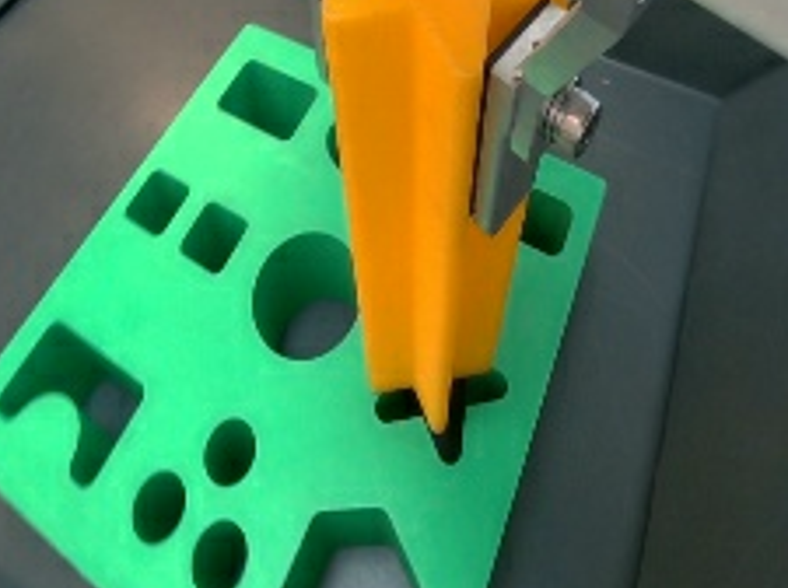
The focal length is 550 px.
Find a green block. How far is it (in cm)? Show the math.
Position in the image: (152, 418)
Edges: (62, 278), (516, 481)
Size in the image = sqrt((516 - 62)^2 + (481 - 278)^2) = 497 px
Real size ≈ 23.0 cm
Distance = focal length * real size / size in the image = 550 * 23.0 / 497 = 25.5 cm
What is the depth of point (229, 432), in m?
0.242
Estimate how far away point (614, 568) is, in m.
0.248
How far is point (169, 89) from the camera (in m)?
0.403
